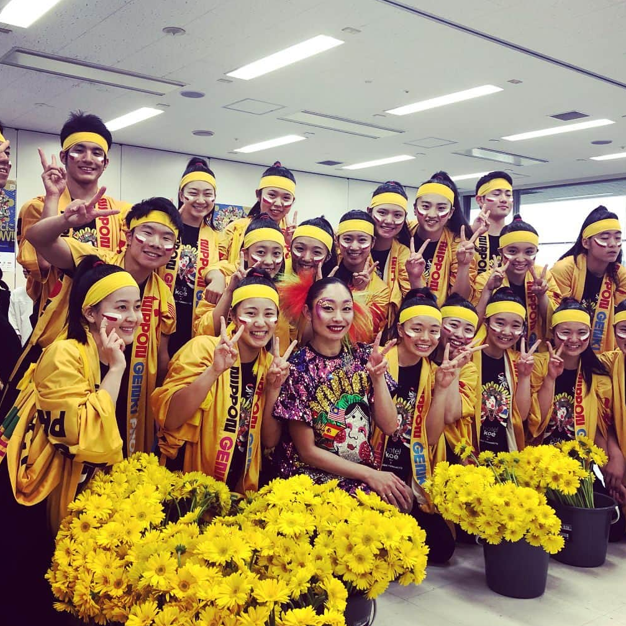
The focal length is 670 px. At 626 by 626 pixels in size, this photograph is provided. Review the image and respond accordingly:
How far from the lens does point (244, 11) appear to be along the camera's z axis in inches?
208

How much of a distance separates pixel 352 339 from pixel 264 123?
6592 mm

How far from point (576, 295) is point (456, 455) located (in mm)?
1437

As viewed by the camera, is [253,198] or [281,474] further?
[253,198]

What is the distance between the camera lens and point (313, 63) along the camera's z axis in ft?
21.2

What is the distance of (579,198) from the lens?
13.2 m

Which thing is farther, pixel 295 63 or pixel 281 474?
pixel 295 63

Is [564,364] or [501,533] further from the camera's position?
[564,364]

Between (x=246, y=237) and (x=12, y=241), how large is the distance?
7383 millimetres

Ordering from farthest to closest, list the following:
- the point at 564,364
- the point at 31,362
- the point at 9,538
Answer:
the point at 564,364
the point at 31,362
the point at 9,538

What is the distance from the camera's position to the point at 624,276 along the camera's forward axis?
4.14 metres

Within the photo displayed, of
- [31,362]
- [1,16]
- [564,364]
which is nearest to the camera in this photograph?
[31,362]

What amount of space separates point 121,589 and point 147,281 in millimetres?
1338

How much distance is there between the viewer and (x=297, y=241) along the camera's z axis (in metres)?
3.22

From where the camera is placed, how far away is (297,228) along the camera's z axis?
3346 millimetres

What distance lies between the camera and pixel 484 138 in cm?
964

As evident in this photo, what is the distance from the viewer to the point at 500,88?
284 inches

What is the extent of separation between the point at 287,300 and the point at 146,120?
6714 mm

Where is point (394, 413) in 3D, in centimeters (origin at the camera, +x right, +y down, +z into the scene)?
(34, 42, 283)

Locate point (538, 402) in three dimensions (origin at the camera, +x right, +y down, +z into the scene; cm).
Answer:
(119, 48, 356)

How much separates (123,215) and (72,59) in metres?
4.09

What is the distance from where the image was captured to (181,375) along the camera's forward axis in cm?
260

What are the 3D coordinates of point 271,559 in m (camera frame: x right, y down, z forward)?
(-0.11, 0.65, 1.76)
